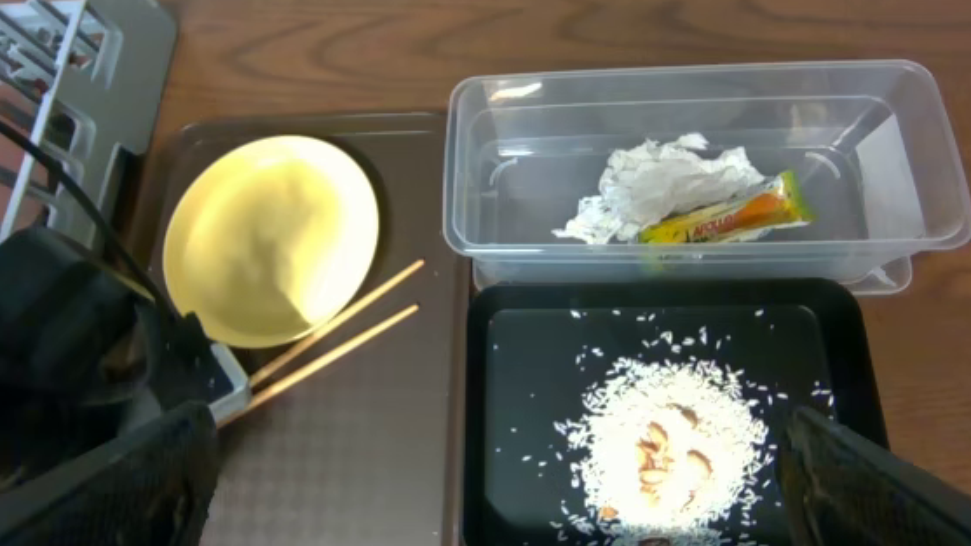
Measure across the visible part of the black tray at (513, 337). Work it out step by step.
True size ≈ 27.3 cm
Edge pixels: (466, 422), (882, 422)
Size in the image = 882 − 466 = 416 px
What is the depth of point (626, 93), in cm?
40.8
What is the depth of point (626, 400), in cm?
40.9
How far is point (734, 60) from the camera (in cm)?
49.8
